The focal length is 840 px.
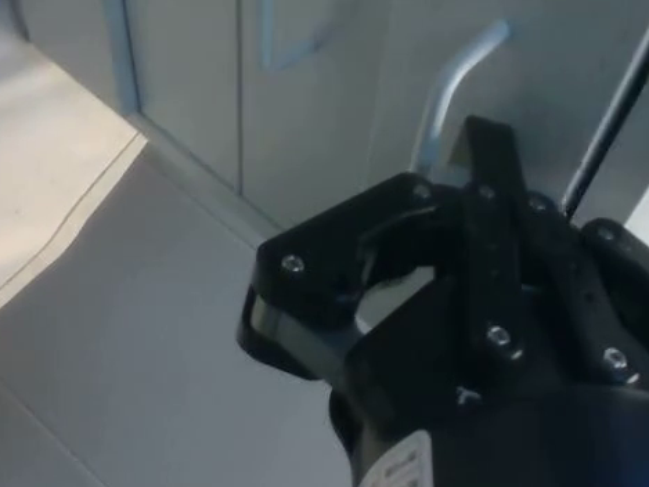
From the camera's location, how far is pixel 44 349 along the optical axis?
1.267 m

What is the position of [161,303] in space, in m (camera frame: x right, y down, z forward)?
(-0.239, 0.089, 1.247)

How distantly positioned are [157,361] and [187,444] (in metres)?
0.129

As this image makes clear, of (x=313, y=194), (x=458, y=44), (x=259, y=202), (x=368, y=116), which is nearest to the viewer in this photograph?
(x=458, y=44)

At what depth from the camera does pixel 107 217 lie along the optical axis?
130.8cm

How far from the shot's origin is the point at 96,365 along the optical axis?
1242mm

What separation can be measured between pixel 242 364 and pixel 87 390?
229mm

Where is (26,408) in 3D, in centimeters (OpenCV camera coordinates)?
(-43.0, 24.0, 124.4)

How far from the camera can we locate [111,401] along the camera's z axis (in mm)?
1221

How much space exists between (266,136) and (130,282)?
93.2cm

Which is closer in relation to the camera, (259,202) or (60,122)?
(259,202)

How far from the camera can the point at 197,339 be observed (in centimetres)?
122.3

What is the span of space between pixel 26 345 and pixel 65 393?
100 mm

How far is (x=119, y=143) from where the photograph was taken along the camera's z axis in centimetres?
62.2

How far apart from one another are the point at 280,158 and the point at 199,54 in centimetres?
5.7

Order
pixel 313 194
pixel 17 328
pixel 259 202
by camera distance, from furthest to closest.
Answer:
1. pixel 17 328
2. pixel 259 202
3. pixel 313 194

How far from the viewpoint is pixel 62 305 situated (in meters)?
1.282

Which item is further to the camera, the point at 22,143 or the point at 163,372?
the point at 163,372

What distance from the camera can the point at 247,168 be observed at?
409 mm

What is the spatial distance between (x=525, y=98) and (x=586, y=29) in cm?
3.1

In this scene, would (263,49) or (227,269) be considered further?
(227,269)

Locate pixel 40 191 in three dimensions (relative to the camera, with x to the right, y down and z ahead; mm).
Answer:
(-192, -35, 589)

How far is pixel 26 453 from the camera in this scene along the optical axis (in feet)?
4.013
